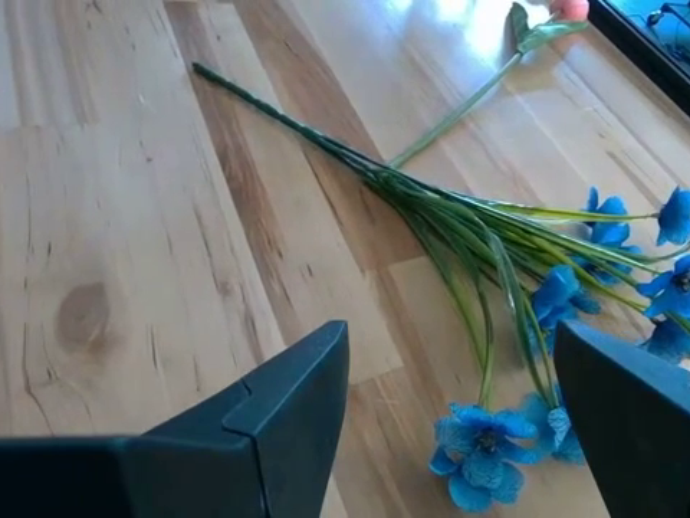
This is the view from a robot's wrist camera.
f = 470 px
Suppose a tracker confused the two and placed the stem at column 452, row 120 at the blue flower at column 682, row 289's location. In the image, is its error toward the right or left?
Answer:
right
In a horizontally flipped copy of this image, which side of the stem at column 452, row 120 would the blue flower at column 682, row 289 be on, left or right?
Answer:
left
